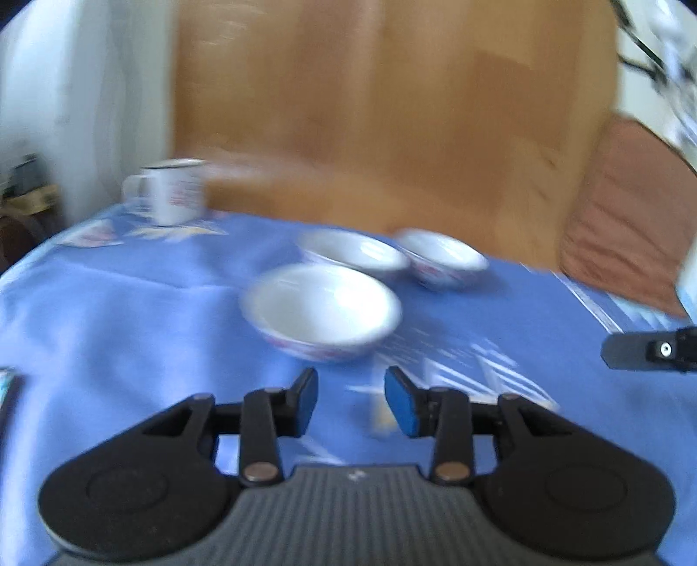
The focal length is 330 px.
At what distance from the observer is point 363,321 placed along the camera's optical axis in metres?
0.225

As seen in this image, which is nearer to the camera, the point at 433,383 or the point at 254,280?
the point at 433,383

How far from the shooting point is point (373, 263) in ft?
1.011

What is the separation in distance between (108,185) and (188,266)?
445 millimetres

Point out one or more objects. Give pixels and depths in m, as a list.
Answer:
- blue tablecloth (130, 330): 0.200 m

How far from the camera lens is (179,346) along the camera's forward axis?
19.6cm

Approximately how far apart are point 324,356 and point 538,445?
141mm

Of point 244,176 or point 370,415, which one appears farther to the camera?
point 244,176

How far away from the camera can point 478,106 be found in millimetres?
401

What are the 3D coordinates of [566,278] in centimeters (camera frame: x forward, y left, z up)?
(43.6, -33.3, 3.2)

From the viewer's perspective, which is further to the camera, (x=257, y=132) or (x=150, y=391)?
(x=257, y=132)

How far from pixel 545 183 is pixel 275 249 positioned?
1.419 feet

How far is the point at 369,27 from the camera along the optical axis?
356 millimetres

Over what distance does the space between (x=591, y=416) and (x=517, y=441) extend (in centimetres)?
19.0

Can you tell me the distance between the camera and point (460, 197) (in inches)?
18.88

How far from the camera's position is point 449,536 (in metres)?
0.040

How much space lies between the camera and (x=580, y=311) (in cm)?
33.3

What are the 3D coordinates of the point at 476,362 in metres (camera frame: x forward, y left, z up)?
(0.229, -0.090, -0.048)
